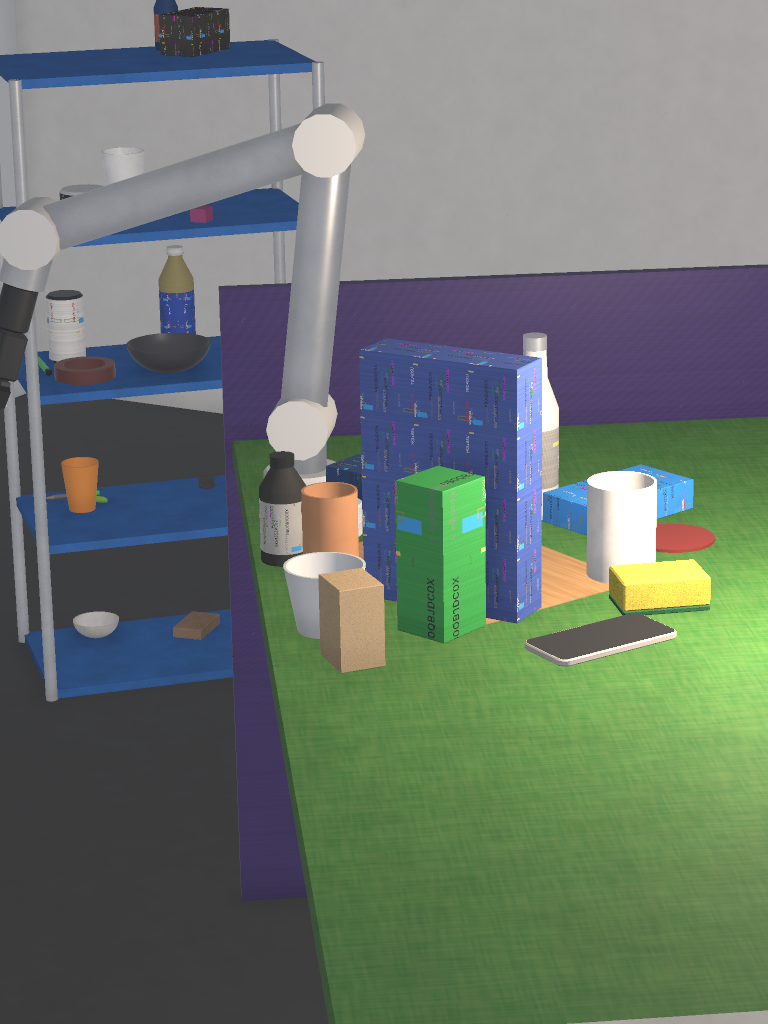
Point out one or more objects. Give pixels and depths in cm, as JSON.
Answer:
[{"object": "box", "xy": [459, 433], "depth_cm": 290.6}]

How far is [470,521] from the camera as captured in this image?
2.876 meters

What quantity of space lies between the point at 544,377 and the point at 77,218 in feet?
2.067

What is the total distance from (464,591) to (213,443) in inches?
130.99

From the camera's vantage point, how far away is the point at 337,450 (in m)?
3.604

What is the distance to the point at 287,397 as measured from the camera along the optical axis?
11.010 feet

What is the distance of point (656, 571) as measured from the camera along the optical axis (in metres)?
2.980

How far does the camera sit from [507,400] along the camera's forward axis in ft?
9.392

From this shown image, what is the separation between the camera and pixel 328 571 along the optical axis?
116.27 inches

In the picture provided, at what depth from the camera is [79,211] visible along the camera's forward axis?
3.340 m

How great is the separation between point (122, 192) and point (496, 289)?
0.583m

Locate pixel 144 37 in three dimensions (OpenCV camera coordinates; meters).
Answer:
(-0.568, -1.126, 6.227)

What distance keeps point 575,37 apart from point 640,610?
116.92 inches

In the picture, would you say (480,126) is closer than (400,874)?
No

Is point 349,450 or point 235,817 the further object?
point 235,817

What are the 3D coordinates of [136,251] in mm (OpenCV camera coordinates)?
(-604, -636, 6409)

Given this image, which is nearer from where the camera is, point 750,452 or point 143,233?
point 750,452

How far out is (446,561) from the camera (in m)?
2.857
